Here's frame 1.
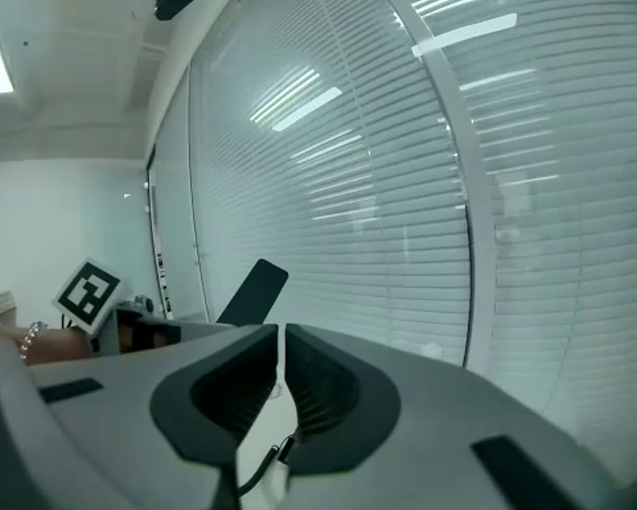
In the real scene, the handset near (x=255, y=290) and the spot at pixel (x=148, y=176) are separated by 290.2 cm, point to point.
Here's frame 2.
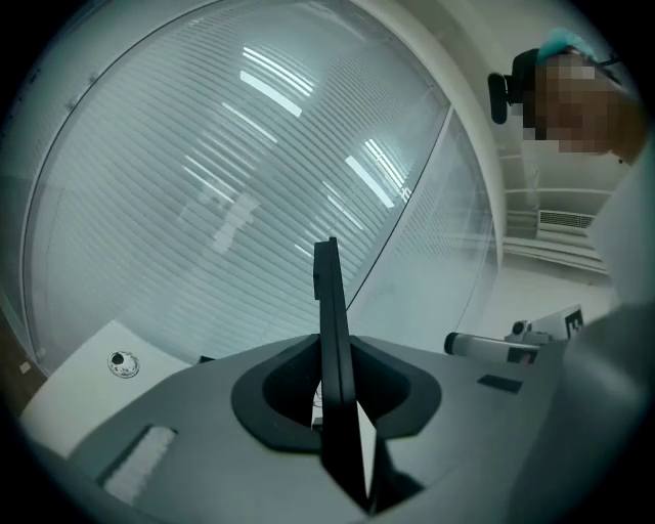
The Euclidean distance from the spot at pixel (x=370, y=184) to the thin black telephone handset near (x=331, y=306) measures 42.4 cm.
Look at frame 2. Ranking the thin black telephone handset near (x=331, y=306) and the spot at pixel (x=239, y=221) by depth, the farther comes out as the spot at pixel (x=239, y=221).
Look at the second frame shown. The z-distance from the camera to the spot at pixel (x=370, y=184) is 41.8 cm.
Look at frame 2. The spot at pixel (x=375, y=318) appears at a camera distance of 49.9 cm.
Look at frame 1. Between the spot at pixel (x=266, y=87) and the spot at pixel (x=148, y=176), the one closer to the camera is the spot at pixel (x=266, y=87).
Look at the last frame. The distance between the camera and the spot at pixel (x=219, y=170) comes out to 24.8 cm.
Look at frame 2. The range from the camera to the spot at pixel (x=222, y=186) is 25.9 cm.
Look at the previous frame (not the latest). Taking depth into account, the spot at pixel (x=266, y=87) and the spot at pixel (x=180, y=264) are 112.8 cm apart.
